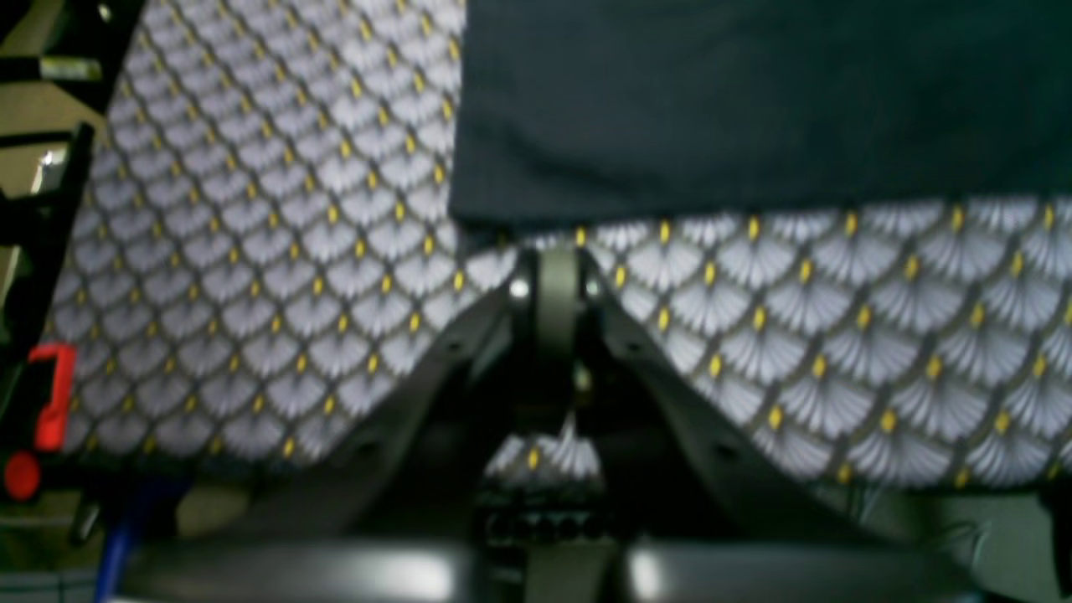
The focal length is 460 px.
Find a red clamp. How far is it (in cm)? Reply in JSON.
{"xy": [57, 353], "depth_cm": 24.6}
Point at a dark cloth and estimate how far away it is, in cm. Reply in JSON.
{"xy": [657, 107], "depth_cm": 22.4}
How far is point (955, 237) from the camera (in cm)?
18.4
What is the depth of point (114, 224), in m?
0.273
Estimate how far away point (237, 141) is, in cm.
27.3
